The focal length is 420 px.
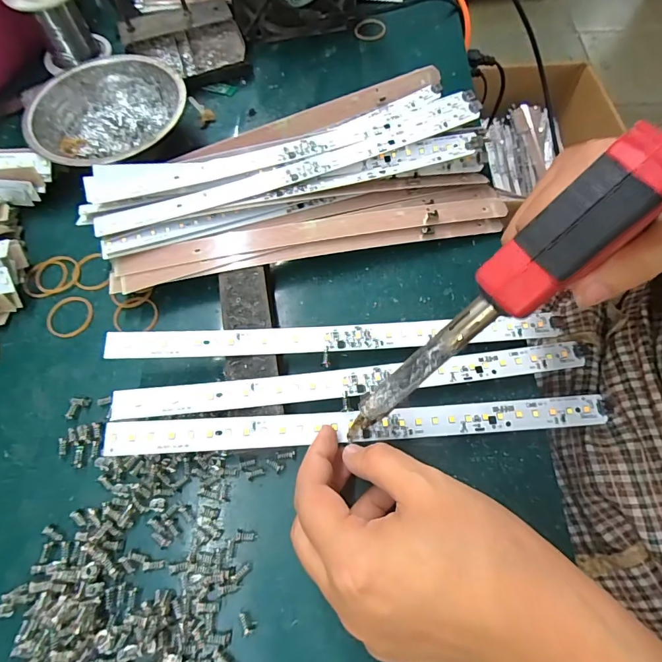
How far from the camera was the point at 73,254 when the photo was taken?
1.088 ft

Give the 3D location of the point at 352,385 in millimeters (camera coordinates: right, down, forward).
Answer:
(13, 33, 255)

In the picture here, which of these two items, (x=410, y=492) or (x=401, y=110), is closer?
(x=410, y=492)

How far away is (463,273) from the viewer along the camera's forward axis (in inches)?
11.91

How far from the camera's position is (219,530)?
0.237 meters

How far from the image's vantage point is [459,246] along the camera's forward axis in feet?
1.020

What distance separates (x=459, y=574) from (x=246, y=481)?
5.28 inches

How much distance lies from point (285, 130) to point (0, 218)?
23.1cm

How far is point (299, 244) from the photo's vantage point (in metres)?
0.294

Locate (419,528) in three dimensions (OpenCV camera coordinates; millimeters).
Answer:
(35, 79, 168)

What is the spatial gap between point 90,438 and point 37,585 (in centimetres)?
7.8

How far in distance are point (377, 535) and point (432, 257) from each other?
0.205m

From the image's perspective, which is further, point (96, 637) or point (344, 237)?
point (344, 237)

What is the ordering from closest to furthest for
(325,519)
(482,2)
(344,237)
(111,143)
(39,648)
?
1. (325,519)
2. (39,648)
3. (344,237)
4. (111,143)
5. (482,2)

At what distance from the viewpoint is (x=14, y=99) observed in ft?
1.346

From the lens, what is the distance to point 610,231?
0.512 ft

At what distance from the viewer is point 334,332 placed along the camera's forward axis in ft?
0.886

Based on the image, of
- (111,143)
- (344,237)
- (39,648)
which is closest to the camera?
(39,648)

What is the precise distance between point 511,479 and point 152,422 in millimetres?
207

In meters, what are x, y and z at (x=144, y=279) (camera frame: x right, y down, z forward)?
(-0.128, -0.036, 0.287)

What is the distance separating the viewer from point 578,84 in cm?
101.9

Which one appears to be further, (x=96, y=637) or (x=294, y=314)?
(x=294, y=314)

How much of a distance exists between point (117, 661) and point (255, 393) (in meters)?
0.146
